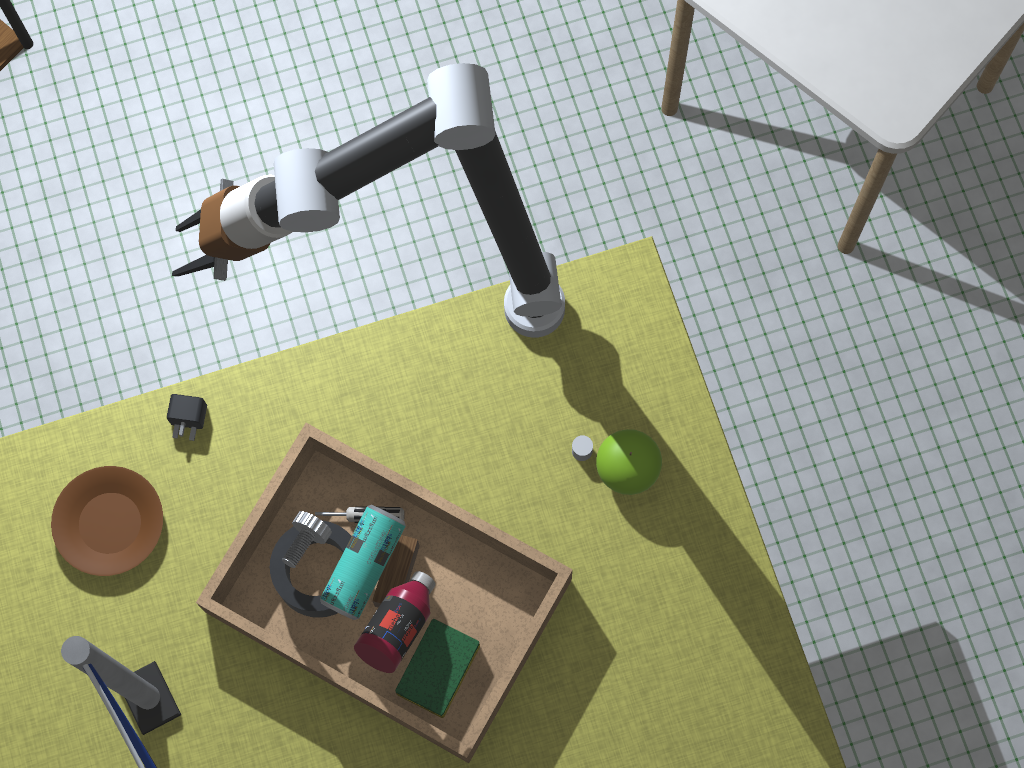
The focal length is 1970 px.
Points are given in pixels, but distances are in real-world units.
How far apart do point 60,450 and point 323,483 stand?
342mm

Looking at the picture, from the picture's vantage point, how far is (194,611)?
246.5 cm

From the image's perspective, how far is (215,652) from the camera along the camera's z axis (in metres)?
2.451

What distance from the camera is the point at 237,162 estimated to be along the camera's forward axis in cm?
331.9

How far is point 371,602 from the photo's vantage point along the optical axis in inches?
96.96

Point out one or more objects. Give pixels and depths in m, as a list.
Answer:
- cap (582, 448): 2.488 m
- plug (186, 414): 2.498 m

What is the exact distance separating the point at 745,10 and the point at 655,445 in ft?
2.526

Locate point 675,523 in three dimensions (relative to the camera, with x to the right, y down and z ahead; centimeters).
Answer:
(20.7, 17.7, 248.9)

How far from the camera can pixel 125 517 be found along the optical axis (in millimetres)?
2495

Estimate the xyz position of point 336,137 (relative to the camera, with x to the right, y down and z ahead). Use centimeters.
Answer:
(-29.7, -41.7, 332.9)

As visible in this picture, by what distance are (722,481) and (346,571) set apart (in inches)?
19.56

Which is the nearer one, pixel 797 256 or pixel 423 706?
pixel 423 706

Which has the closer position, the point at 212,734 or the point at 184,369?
the point at 212,734

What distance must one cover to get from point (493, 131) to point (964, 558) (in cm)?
150.3

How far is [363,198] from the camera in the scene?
129.85 inches

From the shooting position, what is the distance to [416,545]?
2446 mm

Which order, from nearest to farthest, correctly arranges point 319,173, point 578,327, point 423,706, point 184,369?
point 319,173, point 423,706, point 578,327, point 184,369

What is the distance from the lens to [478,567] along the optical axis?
2473 mm
